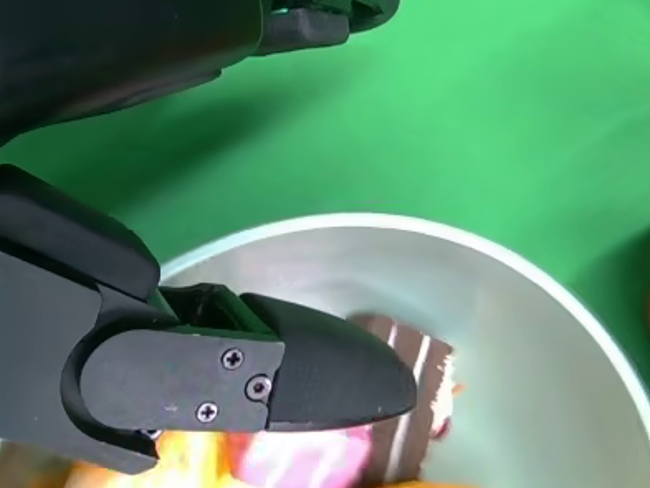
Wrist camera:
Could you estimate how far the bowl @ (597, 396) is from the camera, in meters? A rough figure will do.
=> Maybe 0.21 m.
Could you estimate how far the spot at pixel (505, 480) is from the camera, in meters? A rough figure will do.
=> Maybe 0.23 m.
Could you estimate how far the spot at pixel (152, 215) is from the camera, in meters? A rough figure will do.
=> Maybe 0.23 m.
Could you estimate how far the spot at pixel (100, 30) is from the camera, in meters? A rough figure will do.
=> Maybe 0.08 m.
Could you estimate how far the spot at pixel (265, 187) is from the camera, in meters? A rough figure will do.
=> Maybe 0.24 m.
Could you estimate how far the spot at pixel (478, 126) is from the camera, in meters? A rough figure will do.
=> Maybe 0.27 m.
